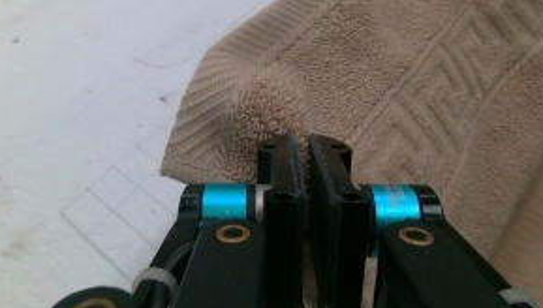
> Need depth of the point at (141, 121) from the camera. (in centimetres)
27.0 cm
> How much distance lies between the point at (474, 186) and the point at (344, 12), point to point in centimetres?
10.1 cm
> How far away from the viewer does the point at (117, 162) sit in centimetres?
25.0 cm
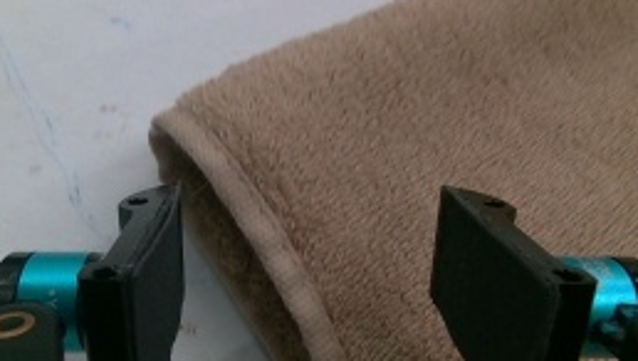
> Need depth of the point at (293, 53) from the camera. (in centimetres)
13.0 cm
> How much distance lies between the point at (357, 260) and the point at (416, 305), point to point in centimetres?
2.1 cm
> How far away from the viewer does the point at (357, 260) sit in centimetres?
11.7 cm
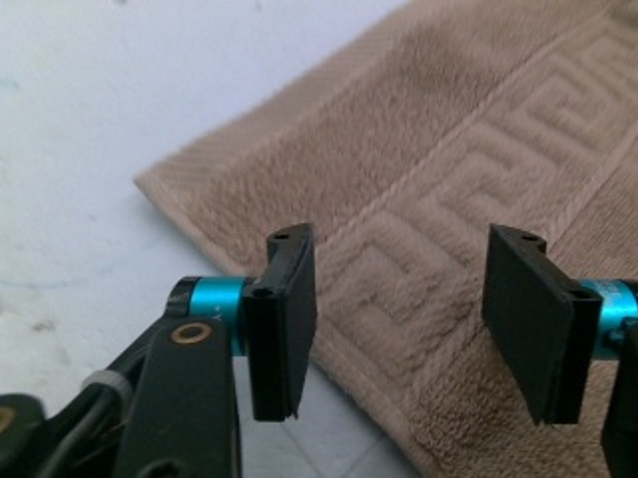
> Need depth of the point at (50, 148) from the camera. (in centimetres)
15.0 cm
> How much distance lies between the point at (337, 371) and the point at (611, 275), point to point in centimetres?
7.0 cm
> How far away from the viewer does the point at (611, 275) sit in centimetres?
9.8 cm
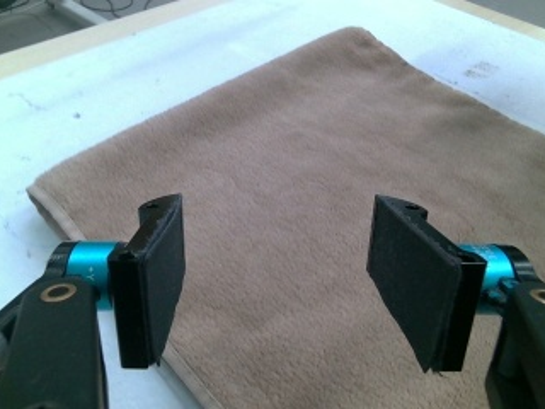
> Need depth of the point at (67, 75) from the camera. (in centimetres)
33.6 cm
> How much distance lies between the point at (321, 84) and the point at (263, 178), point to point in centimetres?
12.1 cm
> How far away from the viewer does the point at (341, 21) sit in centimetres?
47.7 cm
